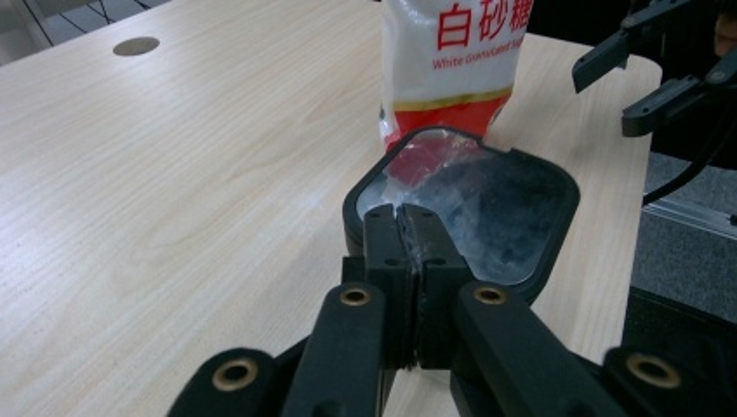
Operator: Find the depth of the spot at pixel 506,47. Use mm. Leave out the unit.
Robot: 216
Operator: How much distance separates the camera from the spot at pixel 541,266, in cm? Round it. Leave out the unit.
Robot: 11
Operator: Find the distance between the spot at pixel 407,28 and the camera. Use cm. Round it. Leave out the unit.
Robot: 19
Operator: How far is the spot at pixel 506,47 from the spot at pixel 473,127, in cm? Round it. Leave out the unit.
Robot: 5
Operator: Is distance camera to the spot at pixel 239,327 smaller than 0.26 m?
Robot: Yep.
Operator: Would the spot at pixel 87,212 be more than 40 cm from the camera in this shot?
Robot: Nope.
